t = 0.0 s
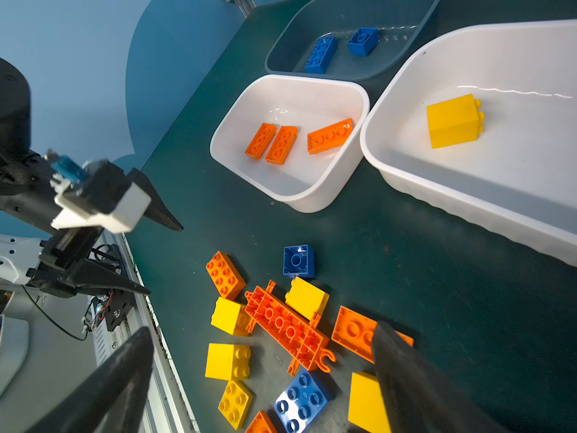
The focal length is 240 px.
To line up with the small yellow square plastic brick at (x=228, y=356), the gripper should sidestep left.
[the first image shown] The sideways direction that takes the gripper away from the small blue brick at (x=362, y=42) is left.
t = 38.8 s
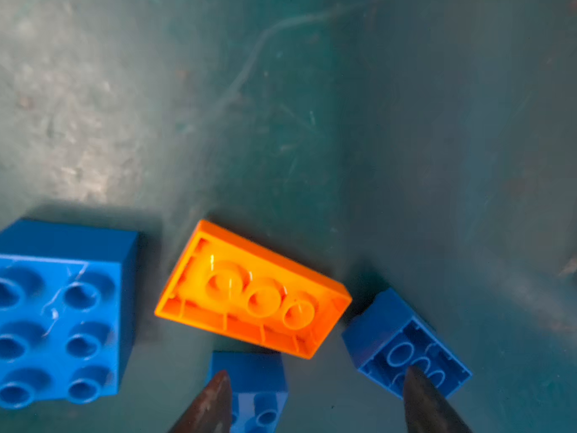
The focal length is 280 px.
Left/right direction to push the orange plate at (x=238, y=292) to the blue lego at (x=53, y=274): left.
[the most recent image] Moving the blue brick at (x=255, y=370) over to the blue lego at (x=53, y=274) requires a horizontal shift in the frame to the left.
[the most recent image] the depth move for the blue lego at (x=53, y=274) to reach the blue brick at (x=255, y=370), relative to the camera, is farther
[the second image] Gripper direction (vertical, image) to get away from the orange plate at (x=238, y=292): down.
